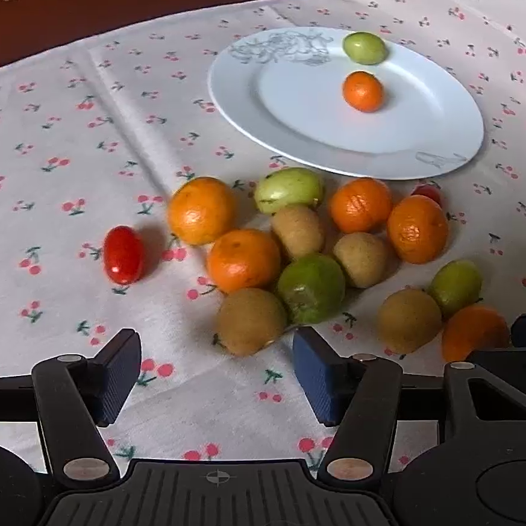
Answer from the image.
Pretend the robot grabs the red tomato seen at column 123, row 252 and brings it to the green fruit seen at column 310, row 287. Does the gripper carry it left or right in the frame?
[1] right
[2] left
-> [1]
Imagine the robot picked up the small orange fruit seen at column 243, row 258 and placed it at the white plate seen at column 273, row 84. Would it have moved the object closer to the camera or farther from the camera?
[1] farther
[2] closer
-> [1]
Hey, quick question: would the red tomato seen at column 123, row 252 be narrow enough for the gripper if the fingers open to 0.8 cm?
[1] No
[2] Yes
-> [1]
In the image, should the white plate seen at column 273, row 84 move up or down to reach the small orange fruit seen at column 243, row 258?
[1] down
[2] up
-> [1]
